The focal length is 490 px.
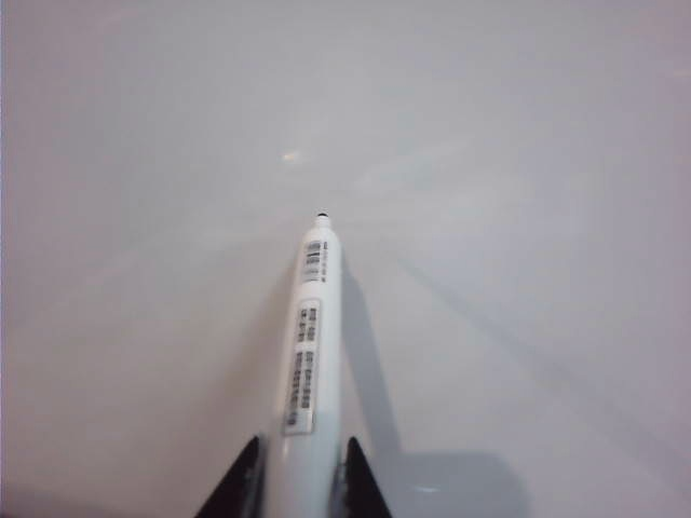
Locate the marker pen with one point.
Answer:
(309, 367)

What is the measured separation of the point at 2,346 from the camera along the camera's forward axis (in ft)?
1.104
